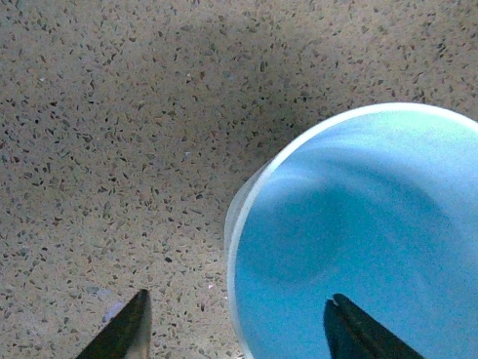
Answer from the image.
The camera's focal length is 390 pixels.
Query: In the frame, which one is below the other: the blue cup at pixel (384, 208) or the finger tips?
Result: The finger tips
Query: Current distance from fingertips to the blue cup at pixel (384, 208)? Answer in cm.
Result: Approx. 8.0 centimetres
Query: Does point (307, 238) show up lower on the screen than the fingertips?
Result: No
